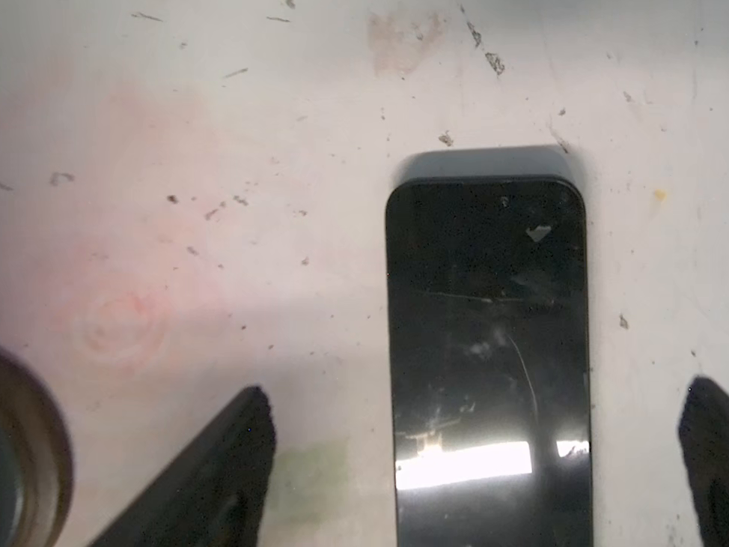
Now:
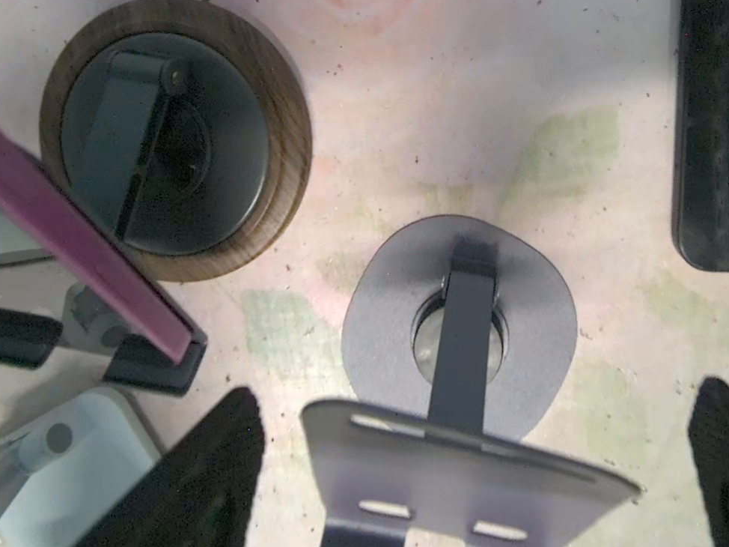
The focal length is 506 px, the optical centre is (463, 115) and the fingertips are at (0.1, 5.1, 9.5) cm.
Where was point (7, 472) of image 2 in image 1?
out of view
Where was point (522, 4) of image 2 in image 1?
[256, 348]
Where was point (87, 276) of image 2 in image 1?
out of view
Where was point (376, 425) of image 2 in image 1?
out of view
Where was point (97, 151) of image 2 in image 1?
out of view
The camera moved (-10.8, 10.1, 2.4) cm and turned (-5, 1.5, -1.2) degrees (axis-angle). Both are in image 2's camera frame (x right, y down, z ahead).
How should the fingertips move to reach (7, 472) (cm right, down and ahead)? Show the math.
Same point in image 1: out of view, so can't triangulate
Depth ≈ 16.7 cm
Right of the camera ≈ -15.2 cm
Down from the camera ≈ 11.0 cm
Offset = (right, down, depth) - fingertips = (-15.2, 11.0, 16.7) - (0.1, 5.1, 9.5) = (-15.3, 5.9, 7.2) cm
Between the fingers? no
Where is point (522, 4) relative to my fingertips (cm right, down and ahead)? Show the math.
Same point in image 1: (256, 348)
Lens distortion: small, but non-square pixels can throw off triangulation
Depth ≈ 17.5 cm
Right of the camera ≈ 2.1 cm
Down from the camera ≈ -3.6 cm
Offset = (right, down, depth) - fingertips = (2.1, -3.6, 17.5) - (0.1, 5.1, 9.5) = (2.0, -8.7, 8.0) cm
Between the fingers? no
